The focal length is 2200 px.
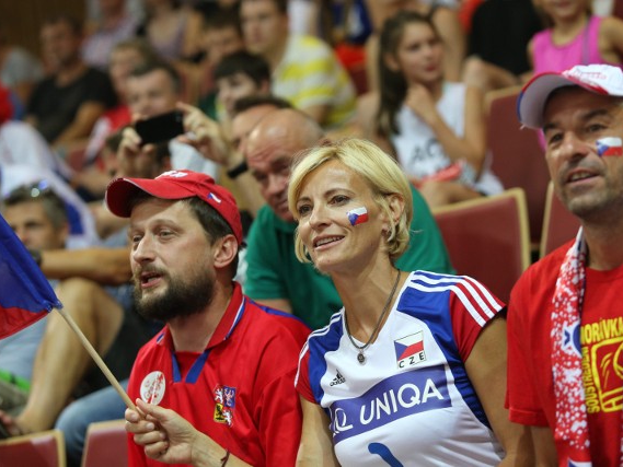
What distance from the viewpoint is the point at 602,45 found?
792cm

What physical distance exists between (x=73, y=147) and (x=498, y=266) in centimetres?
642

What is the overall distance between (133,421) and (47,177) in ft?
17.5

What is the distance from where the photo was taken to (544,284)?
430cm

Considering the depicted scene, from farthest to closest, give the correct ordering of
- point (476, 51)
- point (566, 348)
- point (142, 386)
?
point (476, 51), point (142, 386), point (566, 348)

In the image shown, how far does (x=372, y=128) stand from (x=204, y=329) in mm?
3766

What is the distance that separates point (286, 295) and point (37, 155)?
17.6 ft

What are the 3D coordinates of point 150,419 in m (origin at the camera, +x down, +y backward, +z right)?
(0.40, -4.71, -0.34)

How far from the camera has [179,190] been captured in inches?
210

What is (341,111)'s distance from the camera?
10296 millimetres

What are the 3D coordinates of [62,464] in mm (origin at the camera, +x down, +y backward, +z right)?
(606, -5770, -652)

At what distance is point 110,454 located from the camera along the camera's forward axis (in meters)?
5.73

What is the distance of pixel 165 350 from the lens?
17.6 ft

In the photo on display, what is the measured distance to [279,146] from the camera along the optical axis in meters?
6.30

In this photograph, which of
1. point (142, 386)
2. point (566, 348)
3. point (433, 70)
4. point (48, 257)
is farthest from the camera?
point (433, 70)

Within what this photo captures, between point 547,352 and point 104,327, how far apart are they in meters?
3.05

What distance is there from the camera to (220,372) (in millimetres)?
5127

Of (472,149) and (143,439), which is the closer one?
(143,439)

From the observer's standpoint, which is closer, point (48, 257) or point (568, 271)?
point (568, 271)

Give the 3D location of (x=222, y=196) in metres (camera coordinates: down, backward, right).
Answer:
(-0.09, -5.50, -0.22)

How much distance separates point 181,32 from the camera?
44.2ft

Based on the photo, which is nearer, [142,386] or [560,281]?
[560,281]

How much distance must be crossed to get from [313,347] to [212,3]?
8106 mm
